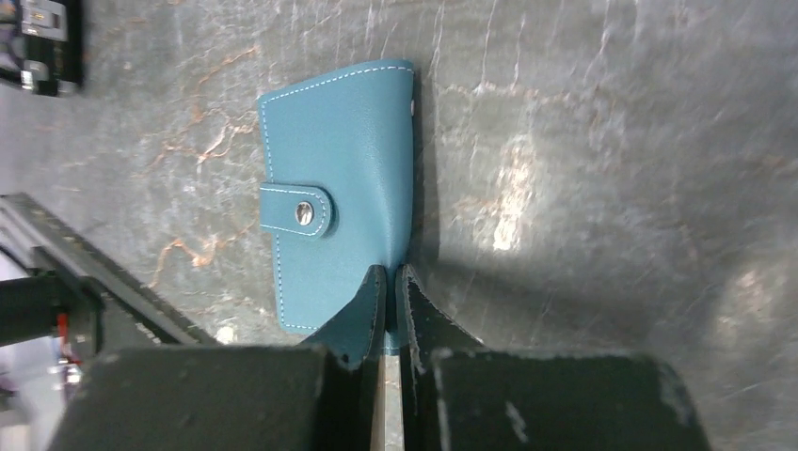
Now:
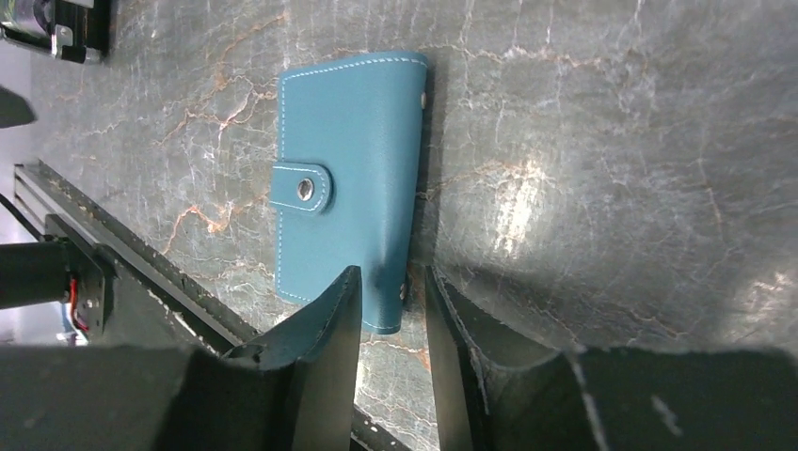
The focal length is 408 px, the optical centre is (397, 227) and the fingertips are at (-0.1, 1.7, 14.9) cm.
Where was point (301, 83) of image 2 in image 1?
[282, 104]
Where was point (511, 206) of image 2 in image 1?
[489, 243]
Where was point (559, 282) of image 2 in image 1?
[541, 319]
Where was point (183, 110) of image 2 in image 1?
[162, 143]
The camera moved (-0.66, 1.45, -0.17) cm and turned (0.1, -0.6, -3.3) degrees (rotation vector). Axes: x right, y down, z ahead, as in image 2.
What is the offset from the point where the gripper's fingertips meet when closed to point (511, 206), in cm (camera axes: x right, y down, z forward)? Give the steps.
Match in image 1: (489, 243)
Lens distortion: small
With the camera's turn undone = (489, 243) rotated by (-0.1, 0.6, 3.3) degrees = (492, 249)
Disparity in y = 249 - 206 = 43 px
Pixels from centre = 249 - 227 = 22 px
Depth = (focal length · move down - pixels from centre · move ahead) / disparity = (408 · 1.45 - 22 · (-0.17)) / 43 = (591.6 - (-3.74)) / 43 = 595.34 / 43 = 13.8 cm
Right of the camera = (x - centre x) · depth / focal length = (511 - 397) · 13.8 / 408 = 3.9 cm
Down from the camera = (y - centre y) · depth / focal length = (206 - 227) · 13.8 / 408 = -0.7 cm
From the fingertips = (right, down, depth) - fingertips = (3.9, -0.7, 13.8) - (-0.1, 1.7, 14.9) = (4.0, -2.4, -1.1) cm
Is that point where the fingertips would close? no
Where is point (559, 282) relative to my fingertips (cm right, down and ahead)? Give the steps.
Match in image 1: (541, 319)
Lens distortion: small
With the camera's turn undone = (541, 319) rotated by (-0.1, 0.6, 3.3) degrees = (540, 328)
Disparity in y = 328 - 282 = 46 px
Pixels from centre = 328 - 227 = 101 px
Depth = (focal length · move down - pixels from centre · move ahead) / disparity = (408 · 1.45 - 101 · (-0.17)) / 46 = (591.6 - (-17.17)) / 46 = 608.77 / 46 = 13.2 cm
Right of the camera = (x - centre x) · depth / focal length = (559 - 397) · 13.2 / 408 = 5.2 cm
Down from the camera = (y - centre y) · depth / focal length = (282 - 227) · 13.2 / 408 = 1.8 cm
From the fingertips = (right, down, depth) - fingertips = (5.2, 1.8, 13.2) - (-0.1, 1.7, 14.9) = (5.3, 0.1, -1.7) cm
Is that point where the fingertips would close? no
